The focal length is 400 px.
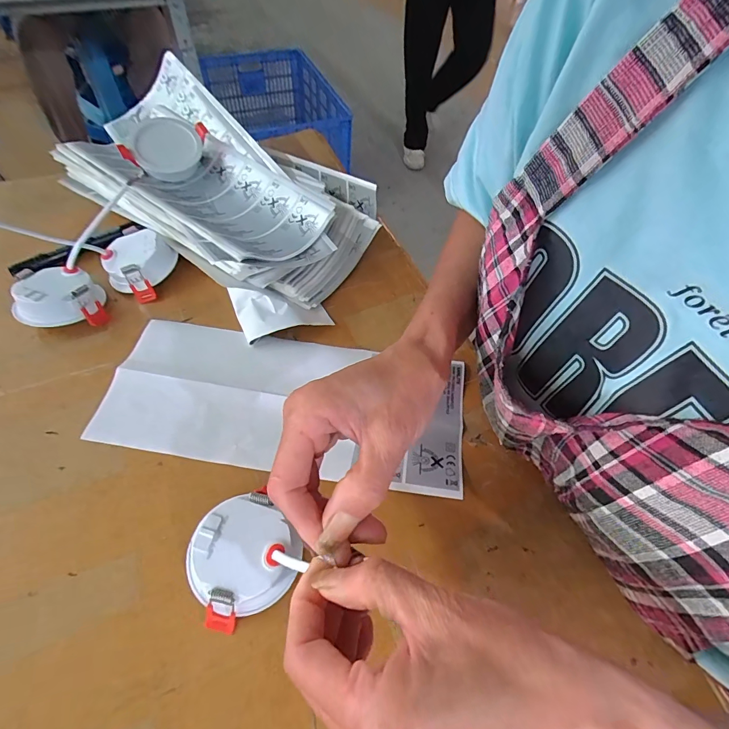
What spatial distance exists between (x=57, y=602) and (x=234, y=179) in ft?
1.331

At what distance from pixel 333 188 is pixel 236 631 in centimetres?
43.3

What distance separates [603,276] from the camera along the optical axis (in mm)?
184

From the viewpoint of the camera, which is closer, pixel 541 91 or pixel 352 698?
pixel 352 698

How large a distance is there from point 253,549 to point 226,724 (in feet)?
0.294

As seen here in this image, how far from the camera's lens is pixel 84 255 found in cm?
39.6

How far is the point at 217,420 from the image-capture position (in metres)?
0.325

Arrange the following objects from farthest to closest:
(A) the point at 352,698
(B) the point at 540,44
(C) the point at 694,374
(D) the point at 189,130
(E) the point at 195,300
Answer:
(D) the point at 189,130 → (E) the point at 195,300 → (B) the point at 540,44 → (C) the point at 694,374 → (A) the point at 352,698

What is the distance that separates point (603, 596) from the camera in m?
0.266

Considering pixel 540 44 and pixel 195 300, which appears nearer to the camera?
pixel 540 44

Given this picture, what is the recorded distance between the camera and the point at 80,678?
9.11 inches

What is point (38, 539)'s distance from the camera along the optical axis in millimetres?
272

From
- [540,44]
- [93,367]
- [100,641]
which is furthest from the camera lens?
[93,367]

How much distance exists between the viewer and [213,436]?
1.043 feet

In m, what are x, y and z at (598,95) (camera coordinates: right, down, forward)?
(0.097, -0.111, 0.165)

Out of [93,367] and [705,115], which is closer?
[705,115]

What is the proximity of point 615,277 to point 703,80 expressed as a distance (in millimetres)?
73

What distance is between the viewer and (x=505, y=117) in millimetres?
225

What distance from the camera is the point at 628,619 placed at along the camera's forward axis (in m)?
0.259

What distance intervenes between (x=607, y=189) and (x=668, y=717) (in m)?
0.199

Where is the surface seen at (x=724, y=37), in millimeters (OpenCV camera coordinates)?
(120, -109, 134)

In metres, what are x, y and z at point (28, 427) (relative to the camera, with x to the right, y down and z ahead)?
(-0.265, 0.050, 0.315)

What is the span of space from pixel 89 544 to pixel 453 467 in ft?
0.857
